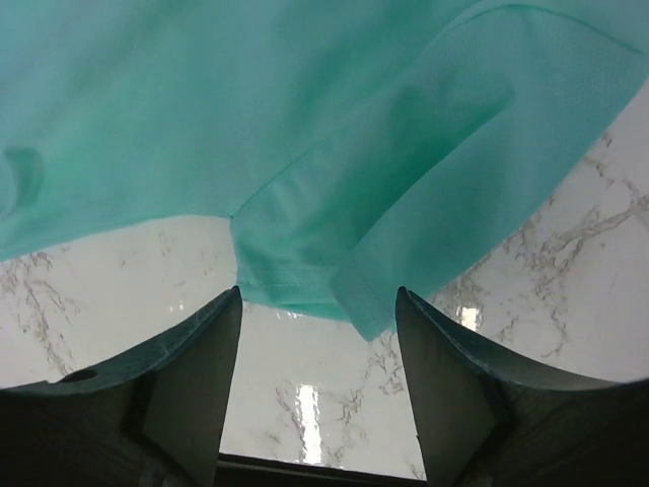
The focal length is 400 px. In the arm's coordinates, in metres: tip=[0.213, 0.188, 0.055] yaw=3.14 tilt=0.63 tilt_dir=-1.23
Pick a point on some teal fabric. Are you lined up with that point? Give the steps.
Teal fabric: at (372, 139)
Where the gripper would land if lowered straight down: (336, 269)
Gap right in the picture ≈ 0.015 m
Gap up in the picture ≈ 0.057 m
Picture right, in the arm's axes = (cos(yaw), sin(yaw)) = (cos(3.14), sin(3.14)) = (-1.000, 0.002)
Picture up, in the arm's axes = (-sin(yaw), cos(yaw)) = (-0.002, -1.000)
Move = gap right × picture right + gap up × picture up = 0.015 × (-1.000, 0.002) + 0.057 × (-0.002, -1.000) = (-0.015, -0.057) m
Target = tip + move = (0.213, 0.188) + (-0.015, -0.057) = (0.198, 0.131) m
Distance to move = √((-0.015)² + (-0.057)²) = 0.059 m
Lined up (within 0.02 m)? 0.059 ≥ 0.02, so no
